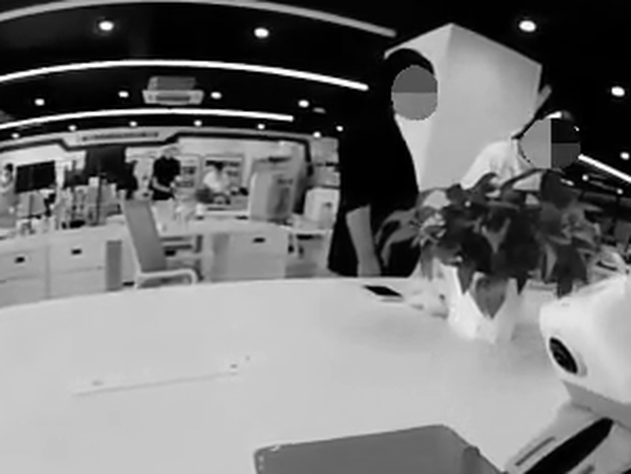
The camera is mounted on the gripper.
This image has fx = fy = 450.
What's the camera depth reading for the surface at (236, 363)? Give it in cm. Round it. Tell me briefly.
Maybe 61 cm.
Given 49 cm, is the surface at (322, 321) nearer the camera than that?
no
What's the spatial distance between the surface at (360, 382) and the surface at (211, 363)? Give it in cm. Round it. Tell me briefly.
22 cm or so.
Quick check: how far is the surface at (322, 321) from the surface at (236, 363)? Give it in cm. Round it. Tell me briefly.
Close to 26 cm.
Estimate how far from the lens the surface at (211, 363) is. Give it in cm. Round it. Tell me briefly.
Roughly 61 cm.
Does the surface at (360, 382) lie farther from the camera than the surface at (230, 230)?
no
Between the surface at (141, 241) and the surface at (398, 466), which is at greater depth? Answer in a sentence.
The more distant is the surface at (141, 241).
